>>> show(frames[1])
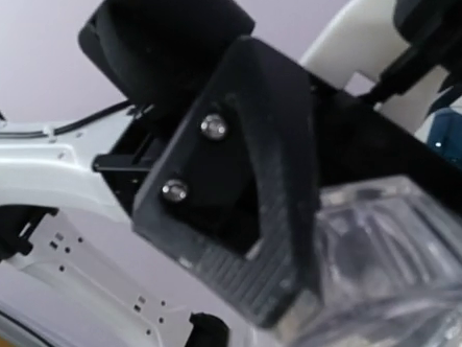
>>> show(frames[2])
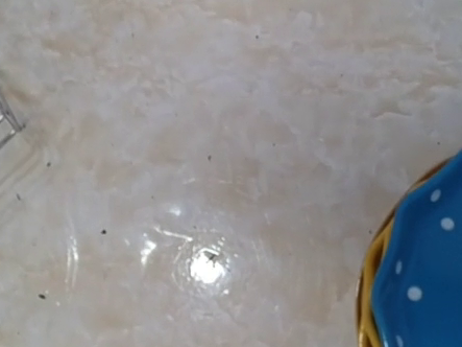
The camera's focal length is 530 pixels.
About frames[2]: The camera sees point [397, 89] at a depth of 15 inches.
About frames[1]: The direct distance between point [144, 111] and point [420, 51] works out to 6 inches.
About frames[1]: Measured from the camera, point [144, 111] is 10 inches away.
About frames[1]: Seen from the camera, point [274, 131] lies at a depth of 5 inches.
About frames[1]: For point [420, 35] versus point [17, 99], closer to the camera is point [420, 35].
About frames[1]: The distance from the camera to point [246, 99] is 5 inches.
